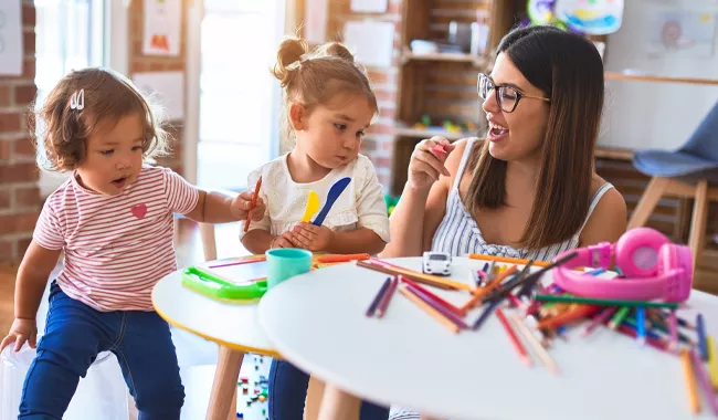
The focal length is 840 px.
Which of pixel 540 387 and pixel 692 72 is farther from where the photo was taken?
pixel 692 72

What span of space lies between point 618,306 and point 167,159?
303cm

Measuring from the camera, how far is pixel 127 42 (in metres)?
3.54

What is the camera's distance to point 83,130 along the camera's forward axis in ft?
4.77

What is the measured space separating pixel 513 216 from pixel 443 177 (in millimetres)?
198

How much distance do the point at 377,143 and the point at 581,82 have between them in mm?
2892

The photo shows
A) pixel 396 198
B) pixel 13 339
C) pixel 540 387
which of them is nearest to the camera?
pixel 540 387

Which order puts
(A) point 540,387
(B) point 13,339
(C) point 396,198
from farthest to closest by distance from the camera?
(C) point 396,198 > (B) point 13,339 > (A) point 540,387

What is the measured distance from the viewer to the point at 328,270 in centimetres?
122

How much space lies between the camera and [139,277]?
5.05 feet

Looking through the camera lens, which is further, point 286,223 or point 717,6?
point 717,6

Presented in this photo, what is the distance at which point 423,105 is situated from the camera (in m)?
4.56

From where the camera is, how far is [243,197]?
157 cm

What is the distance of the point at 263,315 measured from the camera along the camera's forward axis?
0.99 meters

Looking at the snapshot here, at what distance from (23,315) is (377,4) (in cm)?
323

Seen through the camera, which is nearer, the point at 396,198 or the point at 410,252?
the point at 410,252

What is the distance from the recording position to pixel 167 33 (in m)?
3.72

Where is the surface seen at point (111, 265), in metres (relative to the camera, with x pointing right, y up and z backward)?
(-0.45, -0.10, -1.52)

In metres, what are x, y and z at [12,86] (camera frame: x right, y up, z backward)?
(-1.26, 0.45, -3.04)

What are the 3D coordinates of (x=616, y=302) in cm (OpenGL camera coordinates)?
(31, -11, -102)

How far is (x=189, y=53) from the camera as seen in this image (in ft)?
12.7

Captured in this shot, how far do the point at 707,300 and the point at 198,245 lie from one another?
2657 mm

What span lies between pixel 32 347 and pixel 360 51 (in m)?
3.21
